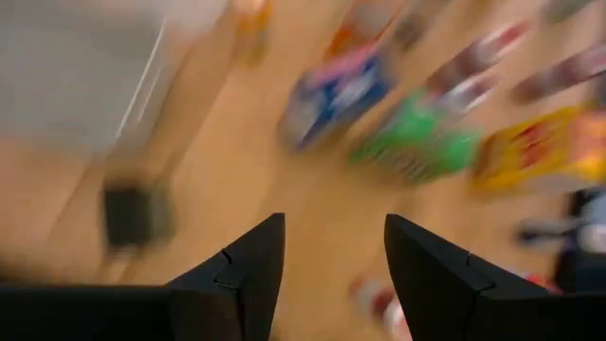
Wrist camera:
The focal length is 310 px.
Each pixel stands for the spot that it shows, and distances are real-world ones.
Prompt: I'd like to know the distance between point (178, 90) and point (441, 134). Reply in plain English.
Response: Measured point to point, point (178, 90) and point (441, 134) are 10.5 inches apart.

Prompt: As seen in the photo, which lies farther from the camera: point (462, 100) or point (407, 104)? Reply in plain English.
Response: Of point (462, 100) and point (407, 104), the more remote from the camera is point (462, 100).

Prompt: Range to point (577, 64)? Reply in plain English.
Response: The depth of point (577, 64) is 13.8 inches.

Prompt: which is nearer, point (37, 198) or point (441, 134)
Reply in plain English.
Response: Between point (37, 198) and point (441, 134), the one closer to the camera is point (441, 134).

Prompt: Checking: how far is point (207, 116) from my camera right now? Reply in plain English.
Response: Along the camera's viewing axis, point (207, 116) is 13.0 inches out.

